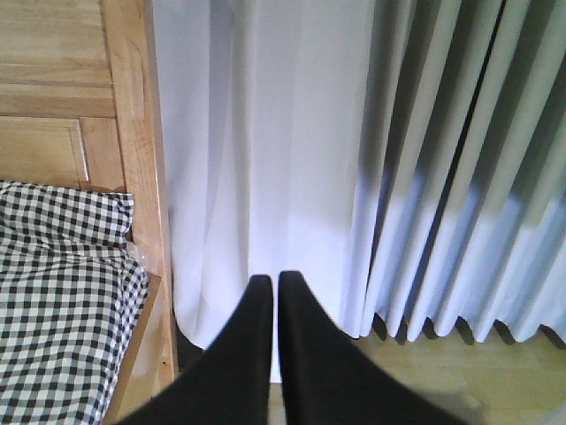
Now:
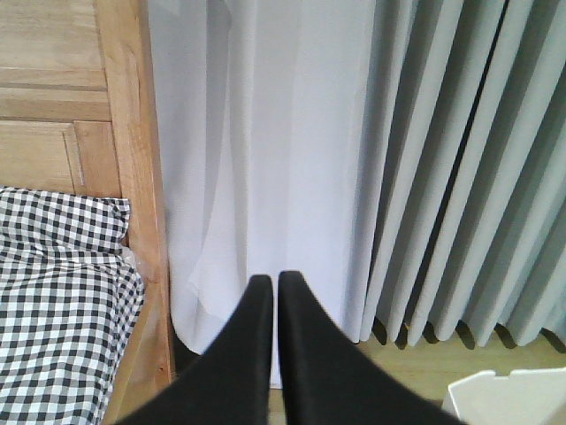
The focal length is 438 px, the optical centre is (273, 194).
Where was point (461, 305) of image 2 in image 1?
[460, 300]
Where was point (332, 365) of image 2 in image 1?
on the gripper
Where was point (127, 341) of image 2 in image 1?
[132, 333]
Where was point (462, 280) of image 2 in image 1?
[461, 275]
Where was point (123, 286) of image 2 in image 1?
[127, 279]
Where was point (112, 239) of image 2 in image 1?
[117, 233]
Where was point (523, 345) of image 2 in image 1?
[521, 341]
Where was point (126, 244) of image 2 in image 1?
[130, 239]
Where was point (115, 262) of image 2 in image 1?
[119, 256]
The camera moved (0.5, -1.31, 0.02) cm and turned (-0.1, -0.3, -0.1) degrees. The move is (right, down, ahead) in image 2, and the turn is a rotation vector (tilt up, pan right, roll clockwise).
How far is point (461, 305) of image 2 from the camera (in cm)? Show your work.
Same point in image 1: (460, 300)
Lens distortion: small
Without the rotation = (460, 300) rotated by (0.1, 0.3, 0.1) degrees = (462, 300)
Parallax in y = 300 - 305 = -5 px, too small to triangulate
Depth by eye ~ 125.2 cm
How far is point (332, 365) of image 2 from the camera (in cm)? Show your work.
Same point in image 1: it moves with the camera, so can't triangulate
Depth by eye ~ 7.5 cm
